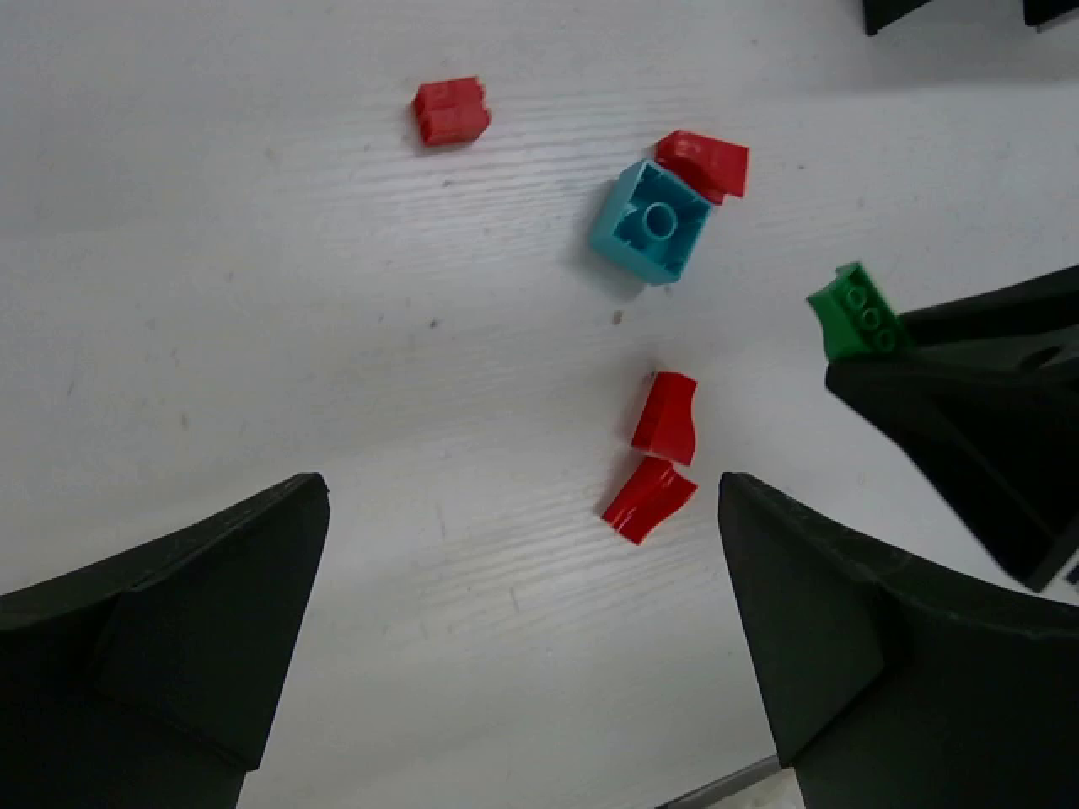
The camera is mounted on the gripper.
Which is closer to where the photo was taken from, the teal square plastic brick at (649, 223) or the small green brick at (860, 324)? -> the small green brick
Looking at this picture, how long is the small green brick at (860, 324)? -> 0.027 meters
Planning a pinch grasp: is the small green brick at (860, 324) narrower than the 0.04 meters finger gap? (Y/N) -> Y
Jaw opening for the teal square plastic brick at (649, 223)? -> 0.035 meters
